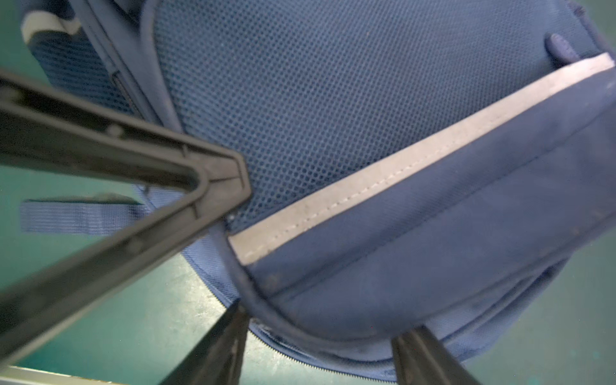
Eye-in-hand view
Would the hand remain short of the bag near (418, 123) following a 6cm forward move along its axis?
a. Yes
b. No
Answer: b
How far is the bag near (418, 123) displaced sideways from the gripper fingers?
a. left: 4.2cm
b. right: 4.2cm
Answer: b
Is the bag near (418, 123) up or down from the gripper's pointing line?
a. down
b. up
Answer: b
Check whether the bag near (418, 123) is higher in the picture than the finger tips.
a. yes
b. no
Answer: a
